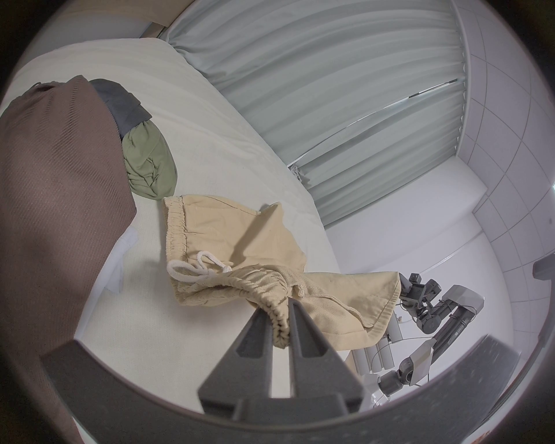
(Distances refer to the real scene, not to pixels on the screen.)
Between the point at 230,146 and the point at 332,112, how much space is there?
0.990m

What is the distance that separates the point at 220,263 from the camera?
0.224m

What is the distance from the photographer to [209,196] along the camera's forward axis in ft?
0.902

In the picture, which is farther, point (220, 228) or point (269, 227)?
point (269, 227)

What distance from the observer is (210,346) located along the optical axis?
0.528 feet

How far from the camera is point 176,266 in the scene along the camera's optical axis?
0.156m

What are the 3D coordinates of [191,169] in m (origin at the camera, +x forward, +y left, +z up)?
(0.289, 0.187, 0.115)

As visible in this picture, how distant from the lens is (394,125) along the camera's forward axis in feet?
3.418

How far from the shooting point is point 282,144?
3.952 ft

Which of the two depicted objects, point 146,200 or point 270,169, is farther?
point 270,169

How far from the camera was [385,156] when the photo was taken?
1.380m

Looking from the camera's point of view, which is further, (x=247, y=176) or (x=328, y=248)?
(x=328, y=248)

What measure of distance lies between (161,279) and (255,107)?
1.183m

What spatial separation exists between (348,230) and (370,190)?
0.678 meters

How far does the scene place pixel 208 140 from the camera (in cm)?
39.3

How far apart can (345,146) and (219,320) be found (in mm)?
1569

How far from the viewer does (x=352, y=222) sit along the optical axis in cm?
212.9

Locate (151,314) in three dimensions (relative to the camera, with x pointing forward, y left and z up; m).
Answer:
(0.124, 0.147, -0.108)

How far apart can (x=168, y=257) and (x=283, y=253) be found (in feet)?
0.967

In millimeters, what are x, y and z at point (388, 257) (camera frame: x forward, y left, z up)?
(1773, -1550, -499)

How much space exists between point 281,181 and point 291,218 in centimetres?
31.7

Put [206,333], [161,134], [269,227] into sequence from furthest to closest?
[269,227] > [161,134] > [206,333]

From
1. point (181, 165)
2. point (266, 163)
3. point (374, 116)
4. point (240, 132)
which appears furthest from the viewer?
point (374, 116)
